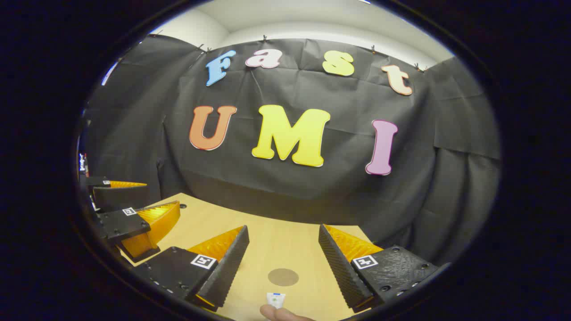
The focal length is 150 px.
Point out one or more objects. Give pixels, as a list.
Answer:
- round brown coaster (283, 277)
- toothpaste (275, 299)

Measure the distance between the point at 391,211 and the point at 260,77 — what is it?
46.52 inches

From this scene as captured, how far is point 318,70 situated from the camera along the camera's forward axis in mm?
644

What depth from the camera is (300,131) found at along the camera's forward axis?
0.68 m

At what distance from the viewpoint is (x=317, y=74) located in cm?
65.0

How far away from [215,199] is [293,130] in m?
0.62

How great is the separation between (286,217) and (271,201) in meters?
0.13

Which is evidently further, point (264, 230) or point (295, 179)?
point (295, 179)

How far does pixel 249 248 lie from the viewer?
0.43m

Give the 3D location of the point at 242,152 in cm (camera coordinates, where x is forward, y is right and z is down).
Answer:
(72.7, -23.2, -7.7)

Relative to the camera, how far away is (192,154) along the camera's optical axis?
765 millimetres

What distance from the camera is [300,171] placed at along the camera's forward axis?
2.250 feet

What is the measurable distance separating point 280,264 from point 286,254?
0.06 meters

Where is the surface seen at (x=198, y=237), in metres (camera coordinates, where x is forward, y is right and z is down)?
(0.416, -0.348, 0.323)

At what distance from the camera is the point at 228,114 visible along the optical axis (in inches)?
28.99

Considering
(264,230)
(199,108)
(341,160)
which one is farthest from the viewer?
(199,108)

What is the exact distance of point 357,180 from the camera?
64.4 centimetres

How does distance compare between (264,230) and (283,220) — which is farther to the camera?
(283,220)
